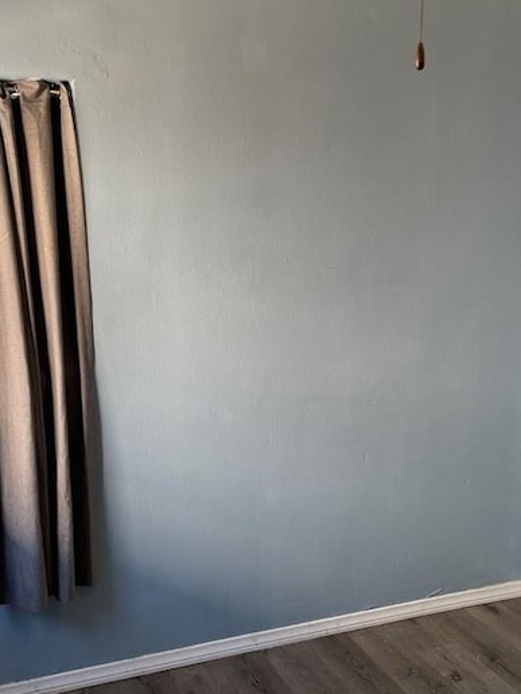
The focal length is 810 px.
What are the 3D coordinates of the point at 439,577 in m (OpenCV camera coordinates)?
(0.72, 0.93, 3.28)

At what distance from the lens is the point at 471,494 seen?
10.8 ft

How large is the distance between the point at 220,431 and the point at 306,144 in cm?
103

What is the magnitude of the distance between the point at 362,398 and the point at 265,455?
1.41 ft

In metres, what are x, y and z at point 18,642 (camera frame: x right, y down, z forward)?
(-0.80, 0.97, 2.64)

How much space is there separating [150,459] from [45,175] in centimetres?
99

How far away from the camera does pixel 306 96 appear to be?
9.03 ft

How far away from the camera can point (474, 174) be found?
3.06m

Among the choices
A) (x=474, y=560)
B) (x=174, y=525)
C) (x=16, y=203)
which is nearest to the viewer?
(x=16, y=203)

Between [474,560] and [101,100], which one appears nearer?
[101,100]

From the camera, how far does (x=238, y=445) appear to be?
9.35ft

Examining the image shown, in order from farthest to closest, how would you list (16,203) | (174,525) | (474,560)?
1. (474,560)
2. (174,525)
3. (16,203)

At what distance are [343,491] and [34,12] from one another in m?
1.93

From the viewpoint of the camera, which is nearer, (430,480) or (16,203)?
(16,203)

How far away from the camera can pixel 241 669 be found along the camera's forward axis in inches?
113

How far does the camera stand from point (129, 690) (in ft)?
8.95

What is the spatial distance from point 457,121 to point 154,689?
2283 millimetres

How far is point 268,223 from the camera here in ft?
9.09

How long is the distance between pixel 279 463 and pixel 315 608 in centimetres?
61

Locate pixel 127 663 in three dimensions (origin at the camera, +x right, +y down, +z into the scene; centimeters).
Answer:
(-46, 110, 280)

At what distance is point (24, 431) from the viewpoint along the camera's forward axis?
2.42 metres

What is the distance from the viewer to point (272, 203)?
277cm

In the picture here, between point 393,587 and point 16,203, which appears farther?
point 393,587
